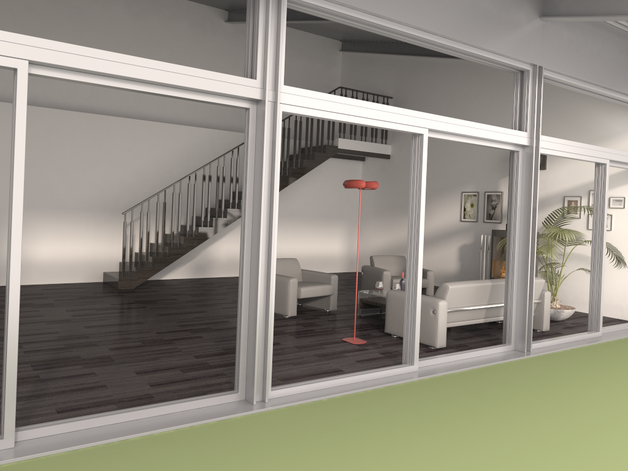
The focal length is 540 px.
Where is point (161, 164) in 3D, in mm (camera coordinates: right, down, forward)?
(-2910, -951, 10378)

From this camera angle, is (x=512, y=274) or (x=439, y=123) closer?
(x=439, y=123)

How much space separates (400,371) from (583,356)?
7.64 ft

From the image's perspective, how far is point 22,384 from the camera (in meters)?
4.20

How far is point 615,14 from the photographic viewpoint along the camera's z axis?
5.15 m

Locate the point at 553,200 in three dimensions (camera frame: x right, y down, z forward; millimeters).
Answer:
(4000, -238, 9077)

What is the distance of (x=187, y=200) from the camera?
9690 millimetres

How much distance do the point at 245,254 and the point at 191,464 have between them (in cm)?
147

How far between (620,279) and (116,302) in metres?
7.46

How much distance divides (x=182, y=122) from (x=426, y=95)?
523 centimetres

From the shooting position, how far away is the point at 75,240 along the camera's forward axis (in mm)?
9543

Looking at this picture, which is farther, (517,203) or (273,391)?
(517,203)

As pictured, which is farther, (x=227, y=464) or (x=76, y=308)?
(x=76, y=308)

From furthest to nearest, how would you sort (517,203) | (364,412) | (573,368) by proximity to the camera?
(517,203) > (573,368) > (364,412)

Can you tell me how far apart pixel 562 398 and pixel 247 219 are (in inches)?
115

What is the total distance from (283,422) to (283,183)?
24.3ft

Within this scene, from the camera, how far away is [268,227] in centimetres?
399

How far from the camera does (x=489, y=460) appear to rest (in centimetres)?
322

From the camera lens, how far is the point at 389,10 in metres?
4.53

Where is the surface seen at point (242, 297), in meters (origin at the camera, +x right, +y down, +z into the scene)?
(-0.52, 0.61, 3.98)

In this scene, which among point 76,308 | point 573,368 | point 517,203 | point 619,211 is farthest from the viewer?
point 619,211

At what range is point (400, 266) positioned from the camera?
936 cm

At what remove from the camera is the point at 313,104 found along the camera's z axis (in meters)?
4.19
